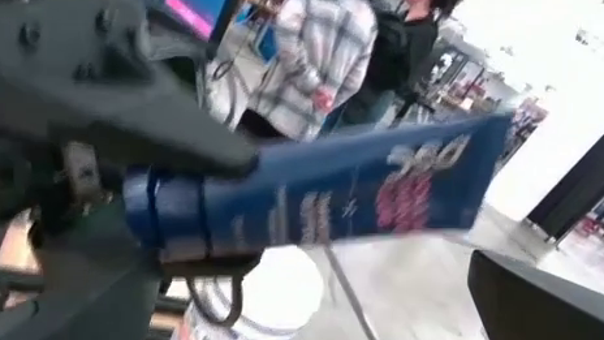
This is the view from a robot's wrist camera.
Actual length of the dark navy tube located at (396, 180), please. A rough figure will do. Use a full sentence. Answer: The overall length of the dark navy tube located at (396, 180) works out to 93 millimeters.
Please work out how wide the dark navy tube located at (396, 180) is. A rough figure will do. Use a full sentence. Answer: The dark navy tube located at (396, 180) has a width of 28 millimeters.
